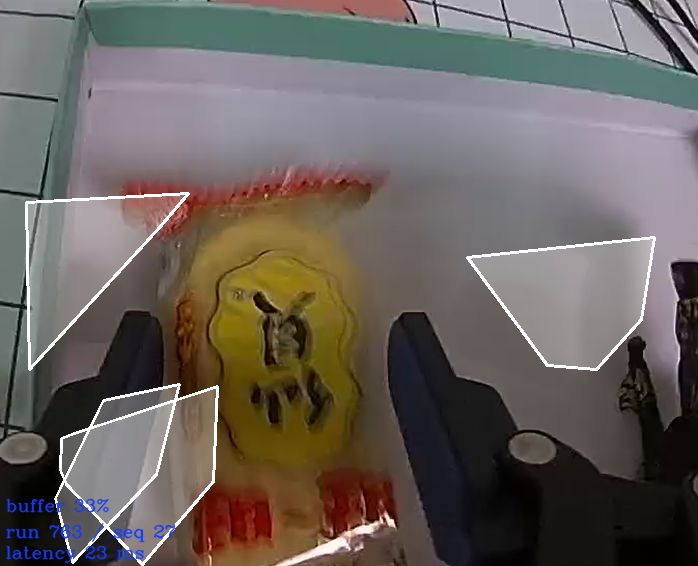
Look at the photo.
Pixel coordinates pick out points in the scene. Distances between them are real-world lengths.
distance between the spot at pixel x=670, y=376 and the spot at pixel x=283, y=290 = 13.4 cm.
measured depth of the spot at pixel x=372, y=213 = 17.0 cm.
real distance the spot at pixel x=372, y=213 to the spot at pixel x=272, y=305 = 5.6 cm.
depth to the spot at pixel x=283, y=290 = 12.6 cm.
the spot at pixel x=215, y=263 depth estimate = 12.5 cm.
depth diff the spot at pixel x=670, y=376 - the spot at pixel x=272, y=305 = 6.1 cm.
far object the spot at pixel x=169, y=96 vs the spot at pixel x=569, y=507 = The spot at pixel x=169, y=96.
